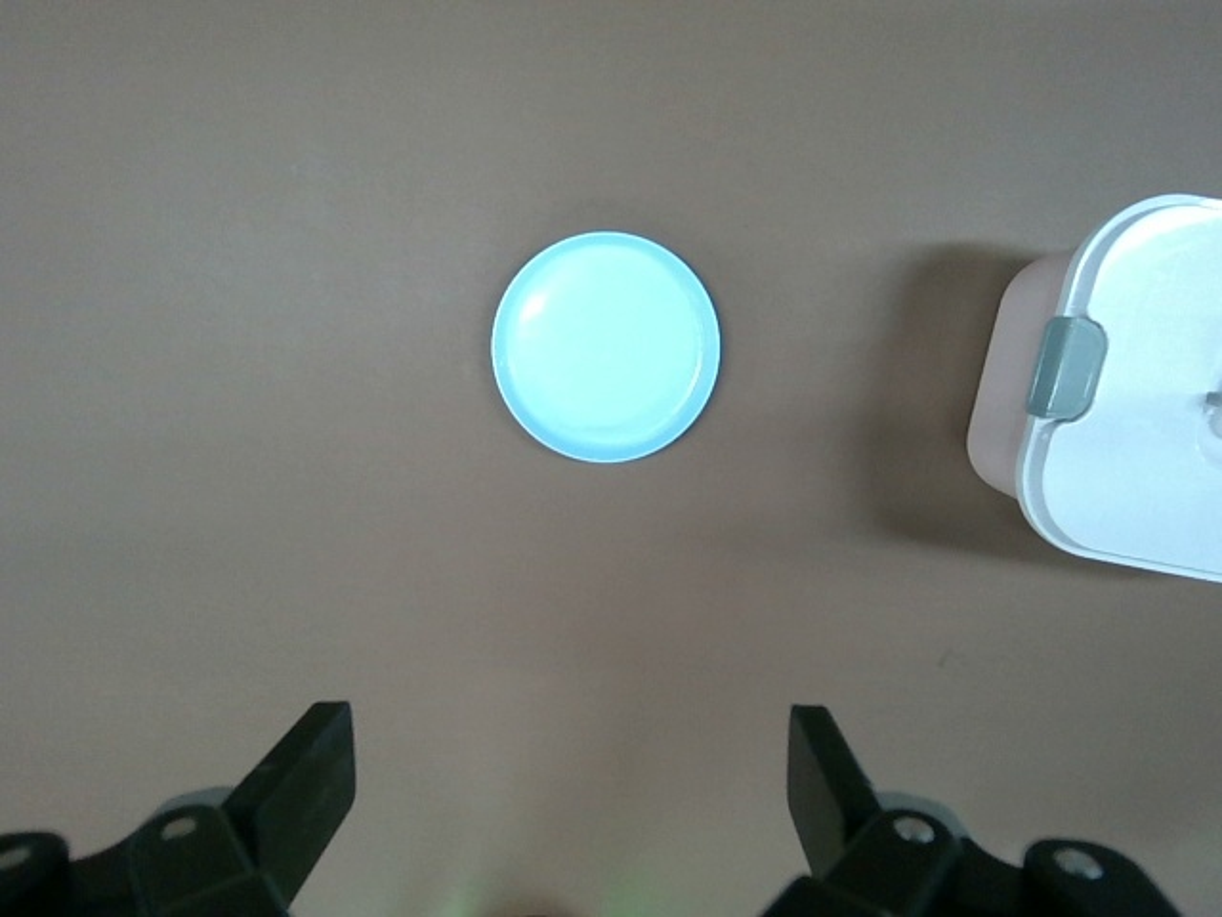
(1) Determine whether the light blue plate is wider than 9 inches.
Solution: no
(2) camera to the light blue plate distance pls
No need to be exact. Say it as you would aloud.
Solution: twenty-four inches
